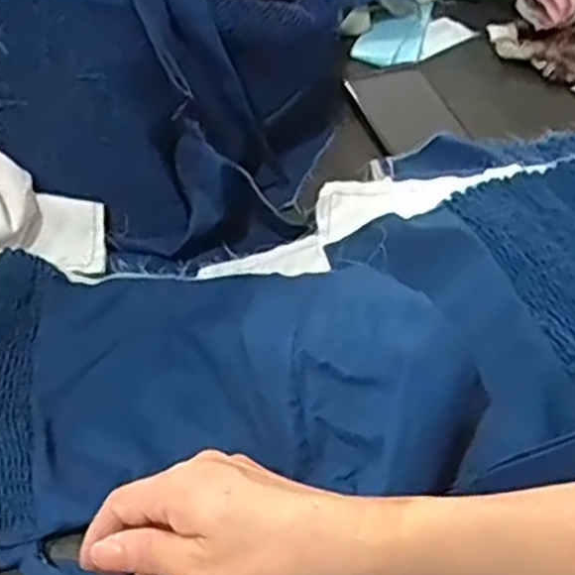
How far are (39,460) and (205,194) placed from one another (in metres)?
0.223

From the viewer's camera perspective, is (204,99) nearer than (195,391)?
No

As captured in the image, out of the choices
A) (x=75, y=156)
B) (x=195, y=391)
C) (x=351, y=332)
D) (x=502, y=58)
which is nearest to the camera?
(x=351, y=332)

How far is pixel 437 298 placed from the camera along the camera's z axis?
47.4 centimetres

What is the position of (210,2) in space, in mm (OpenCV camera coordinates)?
(-55, -191, 569)

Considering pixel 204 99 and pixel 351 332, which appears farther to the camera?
pixel 204 99

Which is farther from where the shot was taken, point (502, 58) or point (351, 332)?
point (502, 58)

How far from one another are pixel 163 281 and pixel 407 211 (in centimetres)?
17.8

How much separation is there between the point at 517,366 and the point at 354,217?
17.3cm

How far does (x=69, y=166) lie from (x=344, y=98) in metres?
0.272

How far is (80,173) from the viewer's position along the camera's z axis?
0.558m

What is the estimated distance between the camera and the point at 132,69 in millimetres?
546

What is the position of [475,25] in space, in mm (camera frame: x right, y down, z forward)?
(177, -242, 792)

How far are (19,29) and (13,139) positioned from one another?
0.069 metres

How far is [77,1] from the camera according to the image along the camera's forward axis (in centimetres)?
53.1

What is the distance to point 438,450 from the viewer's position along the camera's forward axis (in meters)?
0.387

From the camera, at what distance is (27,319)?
50.6 cm

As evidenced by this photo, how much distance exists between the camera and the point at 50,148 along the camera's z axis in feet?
1.804

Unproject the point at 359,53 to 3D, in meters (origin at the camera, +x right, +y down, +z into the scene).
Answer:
(0.065, -0.213, 0.770)

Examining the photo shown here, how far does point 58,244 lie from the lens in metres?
0.555

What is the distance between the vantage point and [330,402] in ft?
1.353

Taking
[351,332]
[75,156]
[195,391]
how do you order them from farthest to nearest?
[75,156] > [195,391] > [351,332]

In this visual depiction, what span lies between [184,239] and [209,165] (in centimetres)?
5.4
